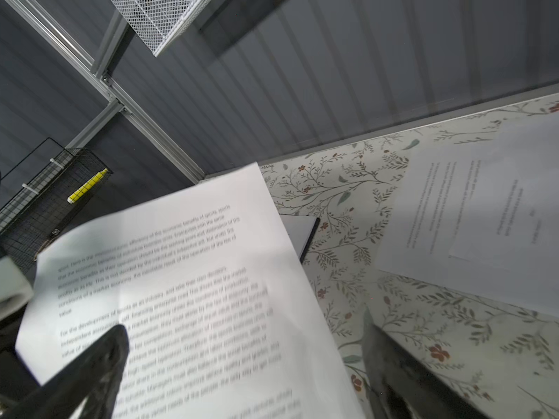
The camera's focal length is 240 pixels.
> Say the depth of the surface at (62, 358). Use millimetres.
139 mm
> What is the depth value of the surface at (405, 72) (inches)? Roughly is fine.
17 in
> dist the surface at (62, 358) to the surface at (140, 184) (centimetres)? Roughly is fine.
75 cm
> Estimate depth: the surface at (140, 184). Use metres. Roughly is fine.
0.77 m
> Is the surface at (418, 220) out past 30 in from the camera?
No
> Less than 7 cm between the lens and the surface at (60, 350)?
No
